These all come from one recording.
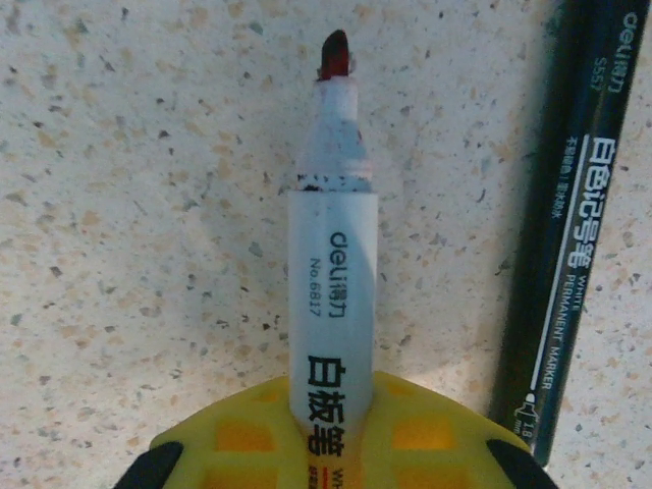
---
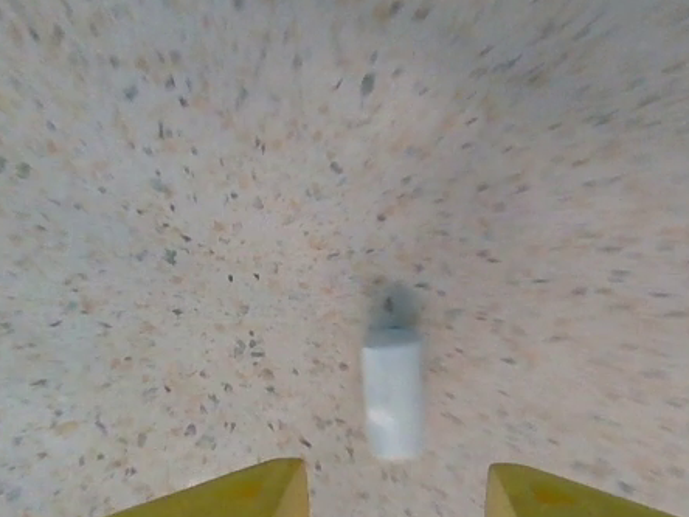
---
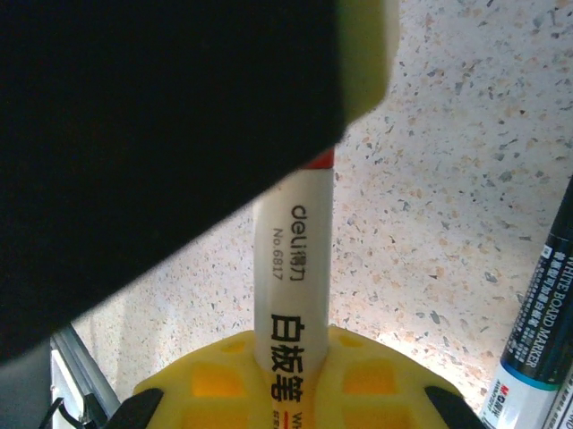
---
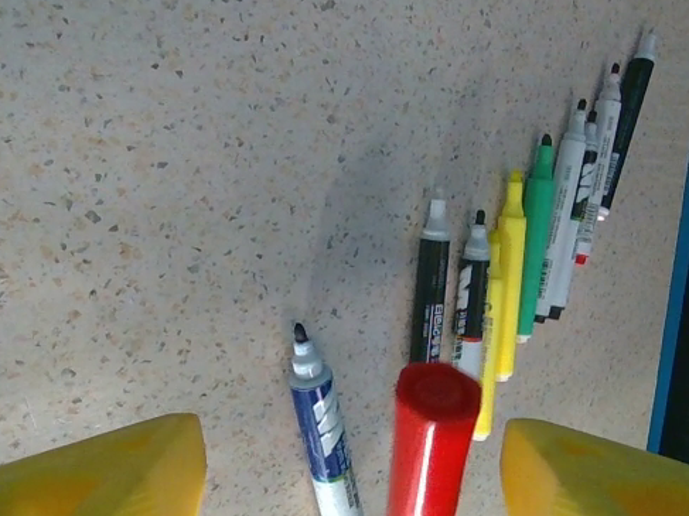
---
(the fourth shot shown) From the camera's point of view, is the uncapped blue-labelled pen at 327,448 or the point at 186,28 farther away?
the uncapped blue-labelled pen at 327,448
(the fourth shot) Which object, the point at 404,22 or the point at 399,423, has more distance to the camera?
the point at 404,22
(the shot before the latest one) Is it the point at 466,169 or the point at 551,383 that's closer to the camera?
the point at 551,383
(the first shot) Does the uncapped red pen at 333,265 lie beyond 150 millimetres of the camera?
no
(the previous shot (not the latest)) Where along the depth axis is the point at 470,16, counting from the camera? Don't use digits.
one hundred twenty millimetres
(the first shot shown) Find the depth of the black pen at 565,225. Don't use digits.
eighty-three millimetres
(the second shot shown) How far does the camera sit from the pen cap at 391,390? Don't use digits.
one hundred sixty-one millimetres
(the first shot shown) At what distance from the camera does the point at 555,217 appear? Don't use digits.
eighty-three millimetres
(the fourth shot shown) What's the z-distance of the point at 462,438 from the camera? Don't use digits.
ninety-eight millimetres
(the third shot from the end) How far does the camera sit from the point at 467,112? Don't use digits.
one hundred fifty-two millimetres
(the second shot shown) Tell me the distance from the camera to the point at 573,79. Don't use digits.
one hundred forty-seven millimetres
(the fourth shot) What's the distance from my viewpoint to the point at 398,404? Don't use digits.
ninety-nine millimetres
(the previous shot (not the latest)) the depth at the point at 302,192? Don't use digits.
sixty-four millimetres
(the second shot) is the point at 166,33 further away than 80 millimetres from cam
yes
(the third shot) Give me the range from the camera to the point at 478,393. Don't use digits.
one hundred twenty-seven millimetres
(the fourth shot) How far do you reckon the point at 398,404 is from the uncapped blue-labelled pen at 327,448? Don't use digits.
one hundred fifty millimetres
